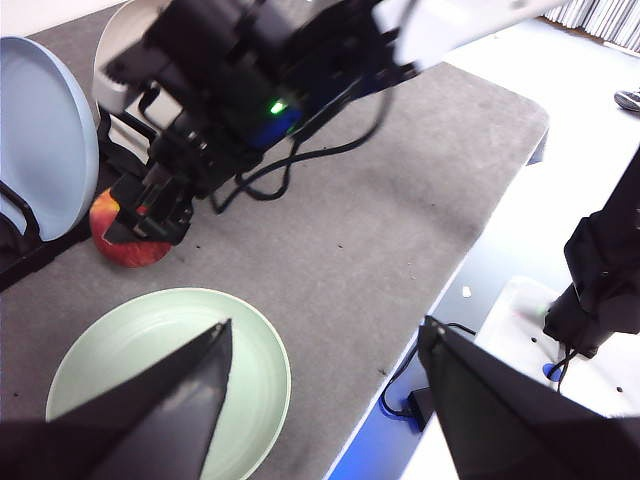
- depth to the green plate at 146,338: 44 centimetres
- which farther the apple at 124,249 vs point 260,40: the apple at 124,249
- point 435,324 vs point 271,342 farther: point 271,342
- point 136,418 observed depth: 8 centimetres
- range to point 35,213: 48 centimetres
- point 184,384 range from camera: 10 centimetres
